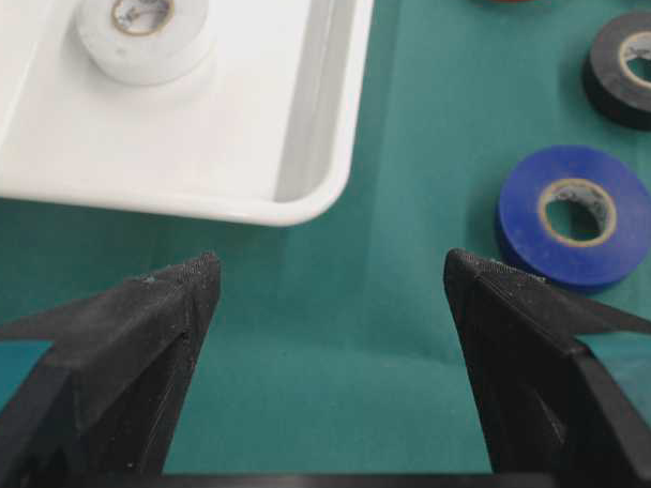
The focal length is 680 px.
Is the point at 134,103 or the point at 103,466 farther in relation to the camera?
the point at 134,103

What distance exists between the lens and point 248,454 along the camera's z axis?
31.0 centimetres

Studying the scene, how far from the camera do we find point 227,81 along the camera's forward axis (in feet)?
1.27

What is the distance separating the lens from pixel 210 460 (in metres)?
0.31

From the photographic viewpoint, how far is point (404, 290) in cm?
33.7

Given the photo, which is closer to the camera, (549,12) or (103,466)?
(103,466)

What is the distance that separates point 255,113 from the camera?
379 mm

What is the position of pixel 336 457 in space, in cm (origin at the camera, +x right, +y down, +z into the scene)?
(0.5, 9.6, 30.8)

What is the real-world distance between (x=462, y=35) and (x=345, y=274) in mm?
161

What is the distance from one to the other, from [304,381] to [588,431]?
9.19 inches

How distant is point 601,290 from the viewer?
0.32m

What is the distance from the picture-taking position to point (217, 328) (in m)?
0.33

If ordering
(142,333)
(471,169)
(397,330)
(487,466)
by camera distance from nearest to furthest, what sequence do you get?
(142,333), (487,466), (397,330), (471,169)

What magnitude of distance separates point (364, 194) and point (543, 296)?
0.24 metres

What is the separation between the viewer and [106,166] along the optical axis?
371 mm

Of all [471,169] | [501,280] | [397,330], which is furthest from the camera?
[471,169]

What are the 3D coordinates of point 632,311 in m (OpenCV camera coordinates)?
(0.147, 0.033, 0.327)

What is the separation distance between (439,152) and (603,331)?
0.27m

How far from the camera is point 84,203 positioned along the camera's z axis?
12.55 inches

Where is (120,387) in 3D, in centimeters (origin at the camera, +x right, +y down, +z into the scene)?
(-3.2, 2.2, 10.5)

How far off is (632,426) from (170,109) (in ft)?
1.10

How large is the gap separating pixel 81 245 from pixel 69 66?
0.380 ft

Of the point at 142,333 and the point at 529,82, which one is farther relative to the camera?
the point at 529,82
